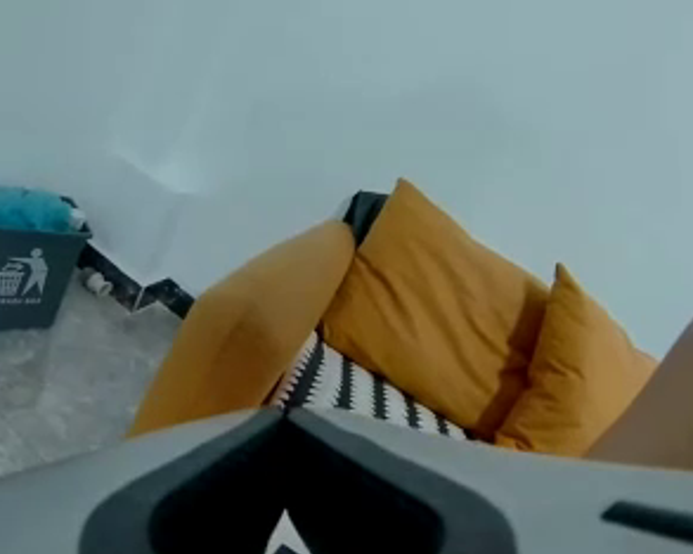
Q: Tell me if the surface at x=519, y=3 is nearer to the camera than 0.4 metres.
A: no
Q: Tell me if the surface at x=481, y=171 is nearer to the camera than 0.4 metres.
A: no
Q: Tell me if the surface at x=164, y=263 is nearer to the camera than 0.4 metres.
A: no
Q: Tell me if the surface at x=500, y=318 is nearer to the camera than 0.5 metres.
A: no
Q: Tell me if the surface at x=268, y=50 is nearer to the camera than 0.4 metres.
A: no
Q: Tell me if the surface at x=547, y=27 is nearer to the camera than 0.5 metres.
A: no
